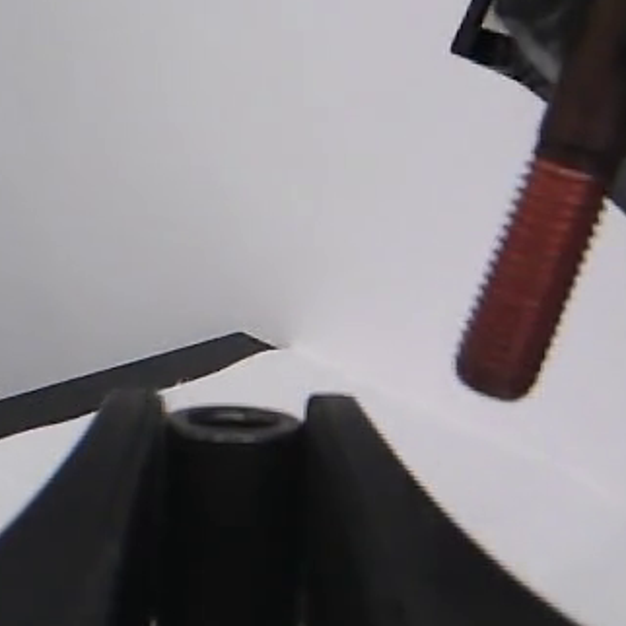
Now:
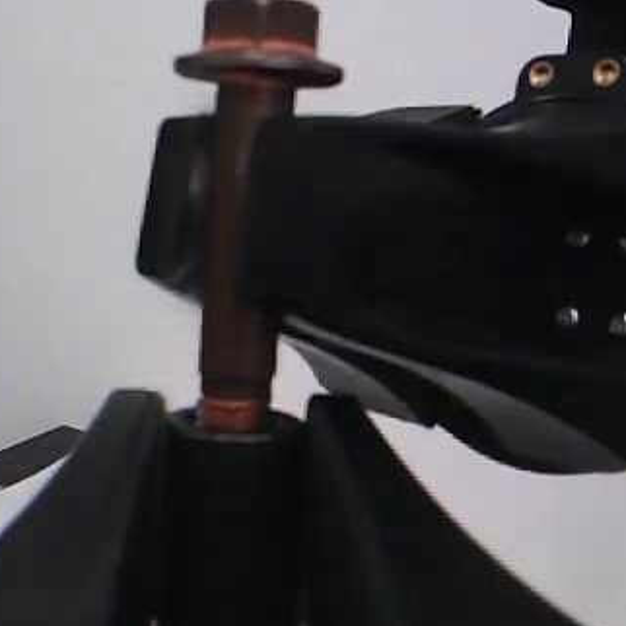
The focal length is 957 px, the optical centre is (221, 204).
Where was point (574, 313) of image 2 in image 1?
moved
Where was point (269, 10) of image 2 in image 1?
moved
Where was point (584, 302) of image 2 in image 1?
moved
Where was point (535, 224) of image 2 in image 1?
moved
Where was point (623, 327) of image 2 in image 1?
moved
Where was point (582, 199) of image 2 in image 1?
moved
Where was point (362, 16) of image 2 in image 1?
out of view
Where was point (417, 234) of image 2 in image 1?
moved
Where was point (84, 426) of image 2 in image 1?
[260, 334]
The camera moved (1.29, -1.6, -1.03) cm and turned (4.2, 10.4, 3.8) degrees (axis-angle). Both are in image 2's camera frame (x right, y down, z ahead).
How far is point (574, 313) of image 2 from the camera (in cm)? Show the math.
In image 1: it moved, so can't triangulate
Estimated depth ~ 13.1 cm
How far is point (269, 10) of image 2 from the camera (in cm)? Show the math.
In image 1: it moved, so can't triangulate
Estimated depth ~ 9.9 cm
